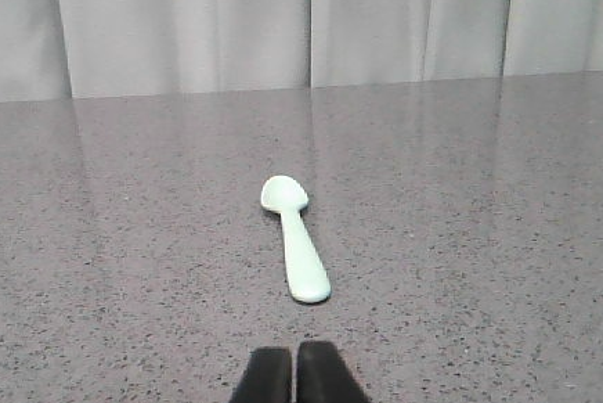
depth at the spoon	0.47 m.
